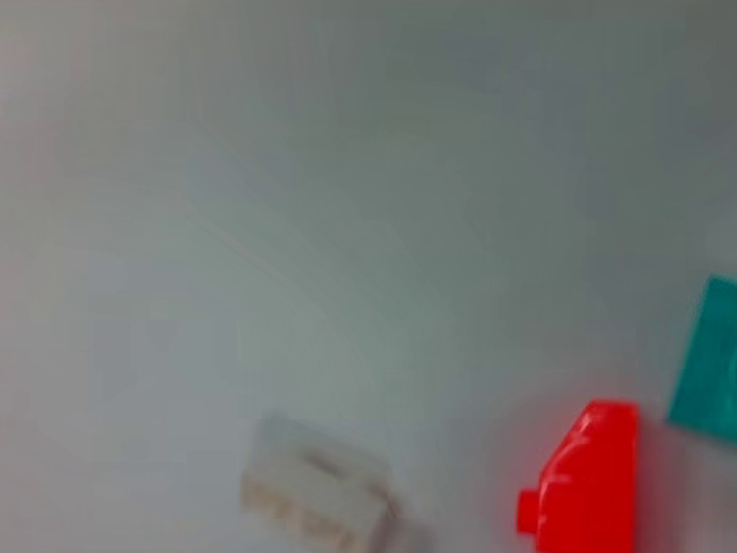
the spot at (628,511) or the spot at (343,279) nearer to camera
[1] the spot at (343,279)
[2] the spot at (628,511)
[2] the spot at (628,511)
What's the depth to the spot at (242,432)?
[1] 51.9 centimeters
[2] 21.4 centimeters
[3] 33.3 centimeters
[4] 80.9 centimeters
[2] 21.4 centimeters
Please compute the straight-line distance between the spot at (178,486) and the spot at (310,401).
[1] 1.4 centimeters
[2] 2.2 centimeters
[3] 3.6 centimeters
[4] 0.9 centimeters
[3] 3.6 centimeters
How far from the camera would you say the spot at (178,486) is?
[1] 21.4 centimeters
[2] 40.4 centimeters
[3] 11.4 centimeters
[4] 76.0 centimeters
[1] 21.4 centimeters
